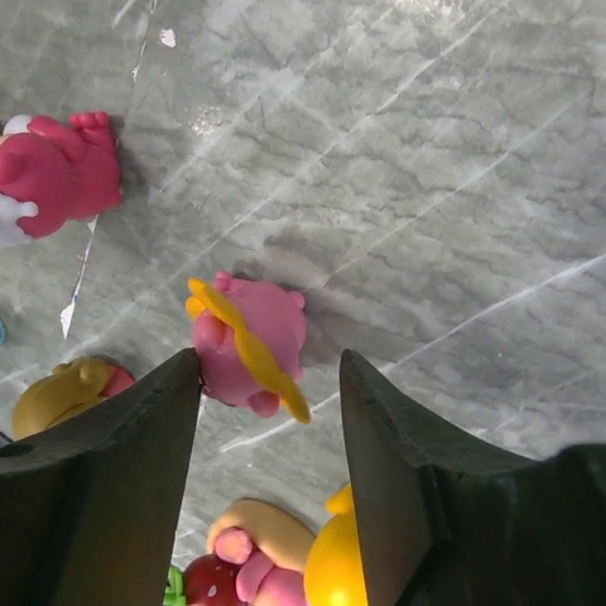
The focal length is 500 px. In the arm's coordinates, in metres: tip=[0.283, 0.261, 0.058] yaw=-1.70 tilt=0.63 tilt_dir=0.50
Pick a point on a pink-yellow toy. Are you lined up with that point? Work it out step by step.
Pink-yellow toy: at (249, 325)
Spot straight below the gripper: (268, 361)
Gap right in the picture ≈ -0.006 m
Gap up in the picture ≈ 0.011 m
Picture right, in the arm's axes = (cos(yaw), sin(yaw)) = (cos(-1.70), sin(-1.70)) = (-0.129, -0.992)
Picture up, in the arm's axes = (-sin(yaw), cos(yaw)) = (0.992, -0.129)
Move = gap right × picture right + gap up × picture up = -0.006 × (-0.129, -0.992) + 0.011 × (0.992, -0.129) = (0.012, 0.005) m
Target = tip + move = (0.283, 0.261) + (0.012, 0.005) = (0.295, 0.266) m
Length of the move = √(0.012² + 0.005²) = 0.013 m
Lined up (within 0.02 m)? 0.013 < 0.02, so yes
